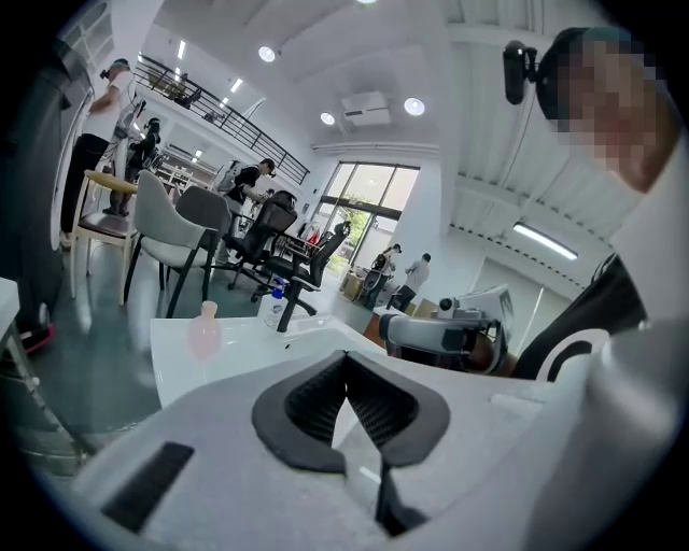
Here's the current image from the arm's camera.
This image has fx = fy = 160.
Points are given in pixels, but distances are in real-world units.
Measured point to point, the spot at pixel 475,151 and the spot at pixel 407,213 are 9.3 feet apart.
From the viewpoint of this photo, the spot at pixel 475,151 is 4.5 feet away.
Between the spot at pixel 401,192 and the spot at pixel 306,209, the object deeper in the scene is the spot at pixel 306,209.
